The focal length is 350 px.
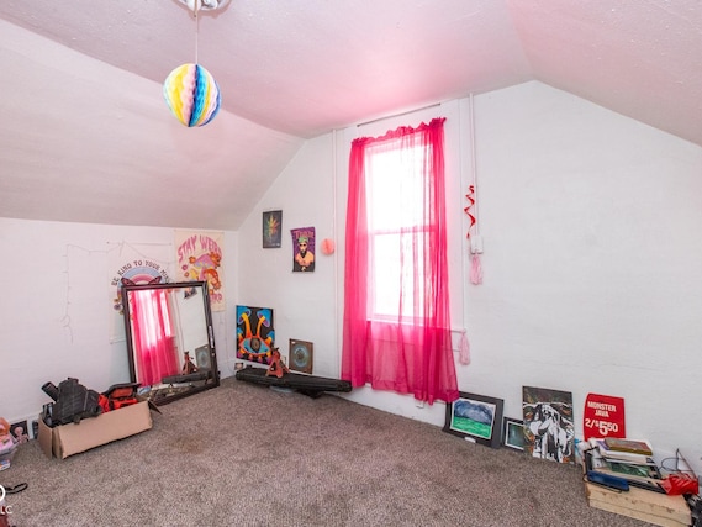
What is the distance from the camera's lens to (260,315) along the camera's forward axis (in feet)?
11.9

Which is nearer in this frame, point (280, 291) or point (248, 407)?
point (248, 407)

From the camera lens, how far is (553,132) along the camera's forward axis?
7.42 ft

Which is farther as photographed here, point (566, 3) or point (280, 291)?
point (280, 291)

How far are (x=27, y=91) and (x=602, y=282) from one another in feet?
10.9

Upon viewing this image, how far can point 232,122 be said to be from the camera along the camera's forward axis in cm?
267

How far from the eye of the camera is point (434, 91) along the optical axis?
7.95 ft

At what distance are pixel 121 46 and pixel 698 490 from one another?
3.58 metres

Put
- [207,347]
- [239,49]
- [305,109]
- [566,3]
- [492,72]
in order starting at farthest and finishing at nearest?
1. [207,347]
2. [305,109]
3. [492,72]
4. [239,49]
5. [566,3]

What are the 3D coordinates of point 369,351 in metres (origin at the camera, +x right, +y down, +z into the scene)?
(0.15, 0.72, 2.90)

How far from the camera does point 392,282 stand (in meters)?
2.83

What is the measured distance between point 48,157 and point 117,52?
87 cm

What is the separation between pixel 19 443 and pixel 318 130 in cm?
317

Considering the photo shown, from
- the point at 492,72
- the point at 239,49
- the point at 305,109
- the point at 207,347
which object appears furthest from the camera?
the point at 207,347

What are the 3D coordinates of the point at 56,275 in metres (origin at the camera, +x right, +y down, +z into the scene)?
(-2.20, 0.09, 2.54)

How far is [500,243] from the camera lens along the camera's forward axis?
2.44 m

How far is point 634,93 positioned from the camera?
1729 millimetres

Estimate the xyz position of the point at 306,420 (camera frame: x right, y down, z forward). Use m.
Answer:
(-0.34, 1.19, 2.67)

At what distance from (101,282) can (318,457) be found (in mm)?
2196

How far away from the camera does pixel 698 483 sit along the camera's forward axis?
1800mm

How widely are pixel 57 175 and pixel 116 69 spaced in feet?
2.86

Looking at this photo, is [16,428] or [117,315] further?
[117,315]

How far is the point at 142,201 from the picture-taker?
2841 millimetres
